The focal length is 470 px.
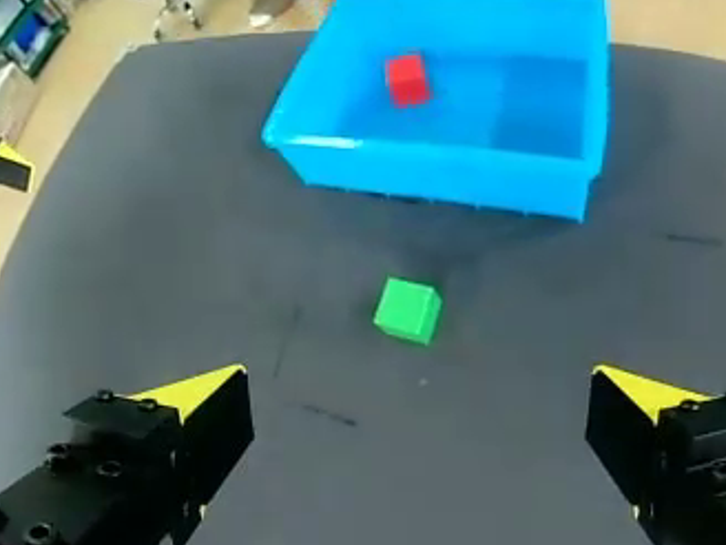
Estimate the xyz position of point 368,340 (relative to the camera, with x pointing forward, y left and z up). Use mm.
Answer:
(315, -3, -46)

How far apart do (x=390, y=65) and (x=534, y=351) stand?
25.0 centimetres

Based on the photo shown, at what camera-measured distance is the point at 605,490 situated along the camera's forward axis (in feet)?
0.743

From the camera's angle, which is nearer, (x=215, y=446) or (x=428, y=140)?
(x=215, y=446)

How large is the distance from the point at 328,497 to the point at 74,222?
0.422m

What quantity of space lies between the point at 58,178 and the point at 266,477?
1.610ft

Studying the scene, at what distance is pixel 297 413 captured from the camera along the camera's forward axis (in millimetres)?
314

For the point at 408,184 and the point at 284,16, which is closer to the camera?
the point at 408,184

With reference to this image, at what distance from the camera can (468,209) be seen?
324 mm

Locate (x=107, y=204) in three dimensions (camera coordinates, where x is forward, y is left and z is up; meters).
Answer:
(0.466, 0.289, 0.065)

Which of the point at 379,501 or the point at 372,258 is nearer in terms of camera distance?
the point at 379,501

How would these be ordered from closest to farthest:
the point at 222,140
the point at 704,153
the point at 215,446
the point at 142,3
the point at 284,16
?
1. the point at 215,446
2. the point at 704,153
3. the point at 222,140
4. the point at 284,16
5. the point at 142,3

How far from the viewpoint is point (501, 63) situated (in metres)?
0.356

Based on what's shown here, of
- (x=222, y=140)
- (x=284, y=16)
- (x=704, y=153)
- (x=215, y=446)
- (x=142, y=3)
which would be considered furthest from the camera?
(x=142, y=3)

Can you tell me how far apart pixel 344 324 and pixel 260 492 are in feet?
0.451

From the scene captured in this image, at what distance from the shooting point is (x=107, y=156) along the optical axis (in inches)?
19.87

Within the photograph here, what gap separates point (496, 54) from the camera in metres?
0.358

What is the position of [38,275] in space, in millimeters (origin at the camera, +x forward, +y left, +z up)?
(473, 399, -18)

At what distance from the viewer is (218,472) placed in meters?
0.089

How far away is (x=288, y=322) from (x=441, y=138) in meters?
0.182

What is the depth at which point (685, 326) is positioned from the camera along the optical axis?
0.240m

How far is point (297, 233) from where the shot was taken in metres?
0.367

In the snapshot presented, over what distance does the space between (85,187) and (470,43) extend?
1.536 feet
